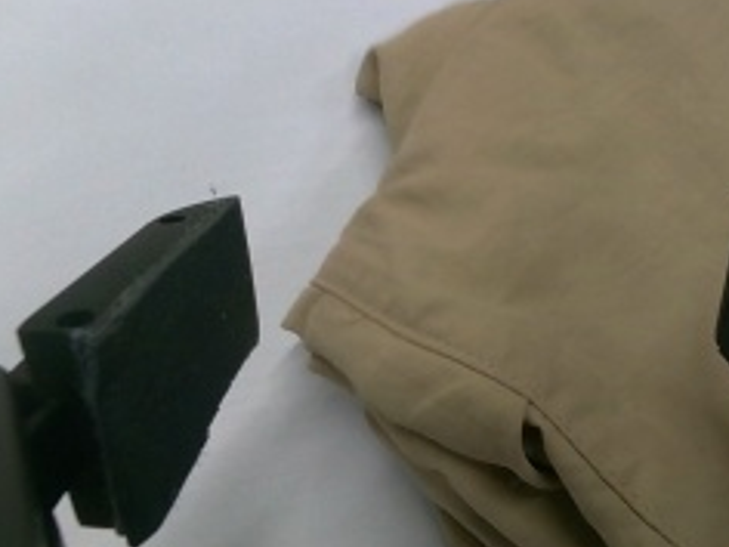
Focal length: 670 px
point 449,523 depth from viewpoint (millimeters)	128
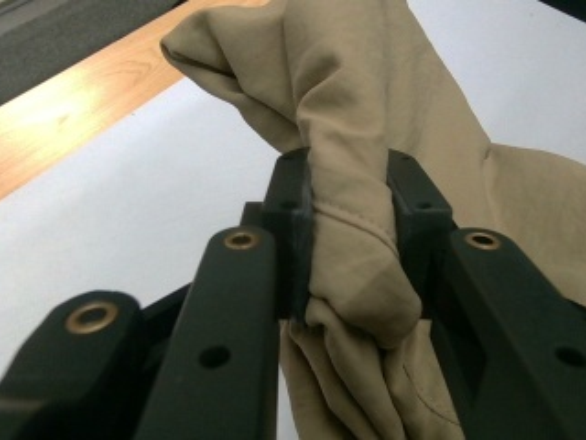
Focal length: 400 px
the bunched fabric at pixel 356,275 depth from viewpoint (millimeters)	85
